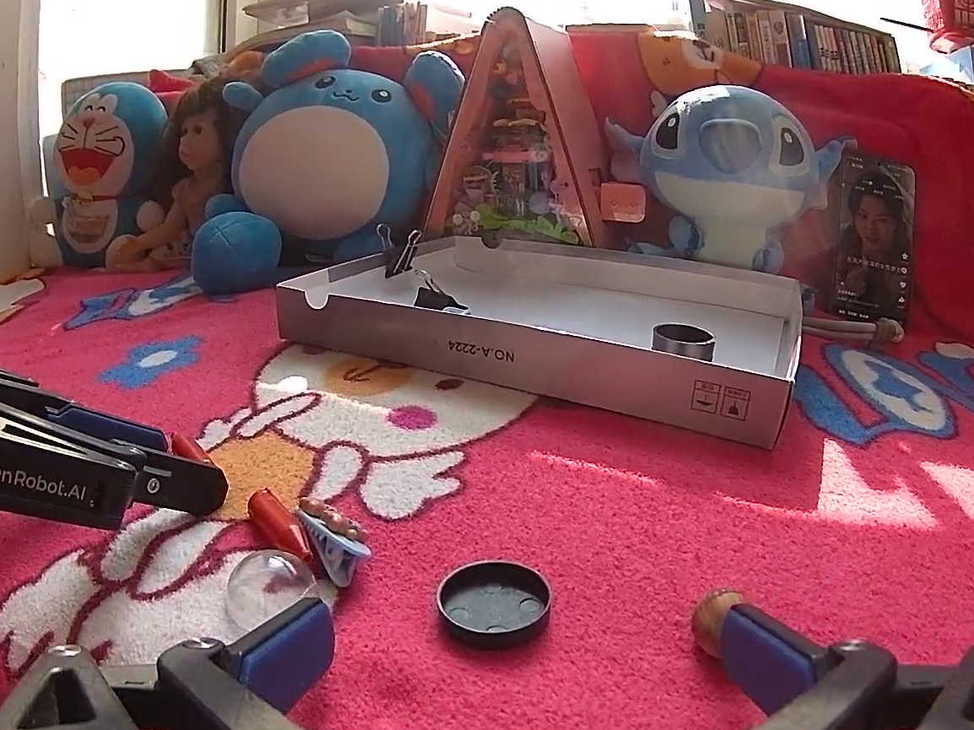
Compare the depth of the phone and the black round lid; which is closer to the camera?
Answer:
The black round lid.
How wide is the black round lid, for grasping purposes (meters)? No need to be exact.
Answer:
0.03 m.
